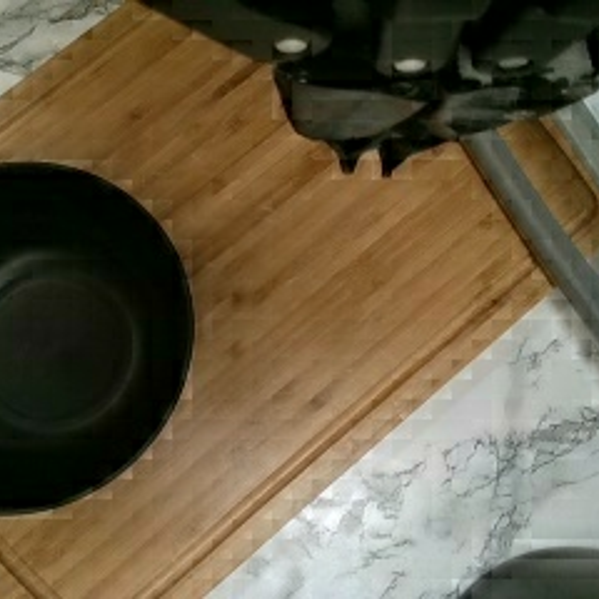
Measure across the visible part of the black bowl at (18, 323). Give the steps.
Physical size ≈ 16.7 cm
Edge pixels: (17, 165), (17, 512)
Size in pixels = 512 - 165 = 347 px
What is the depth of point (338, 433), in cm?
41.8
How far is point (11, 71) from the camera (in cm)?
48.4
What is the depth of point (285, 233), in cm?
43.9
